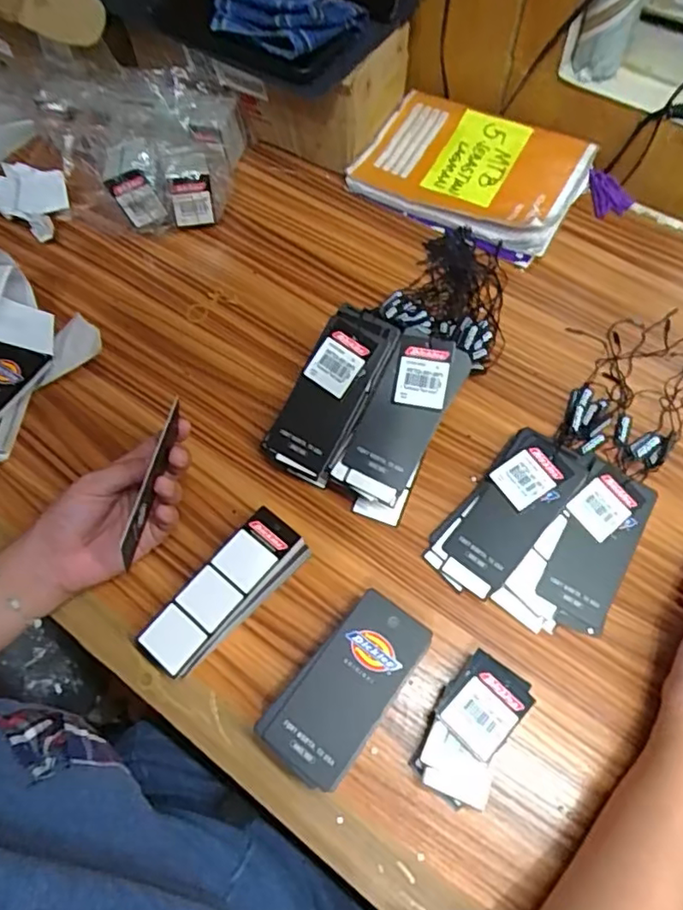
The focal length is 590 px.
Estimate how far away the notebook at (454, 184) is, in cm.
57.4
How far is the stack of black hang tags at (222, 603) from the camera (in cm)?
40.2
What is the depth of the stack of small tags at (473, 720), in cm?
36.3
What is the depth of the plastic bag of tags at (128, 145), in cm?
55.9
